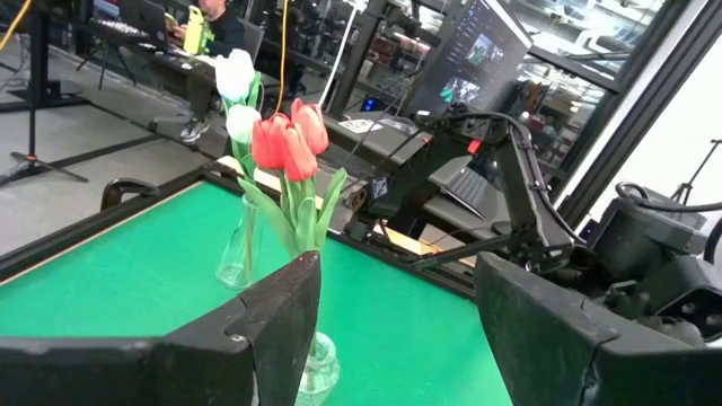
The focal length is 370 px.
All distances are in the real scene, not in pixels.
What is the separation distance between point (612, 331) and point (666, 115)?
72.1 centimetres

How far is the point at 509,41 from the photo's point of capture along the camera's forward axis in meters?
1.168

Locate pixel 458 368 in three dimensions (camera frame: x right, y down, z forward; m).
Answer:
(0.154, 0.266, 0.597)

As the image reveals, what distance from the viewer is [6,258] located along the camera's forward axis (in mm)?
430

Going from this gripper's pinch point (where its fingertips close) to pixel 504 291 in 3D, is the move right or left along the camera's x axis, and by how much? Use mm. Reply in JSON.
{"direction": "right", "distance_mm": 24}

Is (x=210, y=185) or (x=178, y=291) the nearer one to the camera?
(x=178, y=291)

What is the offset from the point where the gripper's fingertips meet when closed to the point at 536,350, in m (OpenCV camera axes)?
(0.026, 0.011, -0.034)

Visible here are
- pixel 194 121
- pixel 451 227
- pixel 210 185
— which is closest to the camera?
pixel 210 185

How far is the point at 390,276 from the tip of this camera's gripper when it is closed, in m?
0.664

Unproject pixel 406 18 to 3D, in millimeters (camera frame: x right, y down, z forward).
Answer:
(127, -566, 1095)

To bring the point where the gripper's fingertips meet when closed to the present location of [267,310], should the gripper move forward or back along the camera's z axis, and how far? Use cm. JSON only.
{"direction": "back", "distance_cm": 4.0}

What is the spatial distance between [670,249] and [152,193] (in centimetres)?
73.0

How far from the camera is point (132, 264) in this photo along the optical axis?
0.520 meters

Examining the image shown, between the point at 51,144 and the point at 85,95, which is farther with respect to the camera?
the point at 85,95

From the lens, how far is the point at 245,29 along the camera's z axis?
2.804m

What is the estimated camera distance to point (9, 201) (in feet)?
5.357

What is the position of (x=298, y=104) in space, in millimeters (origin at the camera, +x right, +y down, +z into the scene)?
(-57, -88, 314)

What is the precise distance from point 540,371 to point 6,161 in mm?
2582

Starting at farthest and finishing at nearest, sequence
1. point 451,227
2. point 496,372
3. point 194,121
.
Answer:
point 194,121, point 451,227, point 496,372

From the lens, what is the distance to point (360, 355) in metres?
0.538

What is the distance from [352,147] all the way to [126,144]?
2089mm

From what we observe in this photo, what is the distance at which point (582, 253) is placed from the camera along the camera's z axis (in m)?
0.368

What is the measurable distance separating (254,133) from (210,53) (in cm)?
250.5

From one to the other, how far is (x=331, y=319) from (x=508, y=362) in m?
0.521

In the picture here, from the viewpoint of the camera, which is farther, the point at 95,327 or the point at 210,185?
the point at 210,185

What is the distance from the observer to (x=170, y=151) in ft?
8.619

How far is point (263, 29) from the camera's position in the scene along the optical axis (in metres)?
3.024
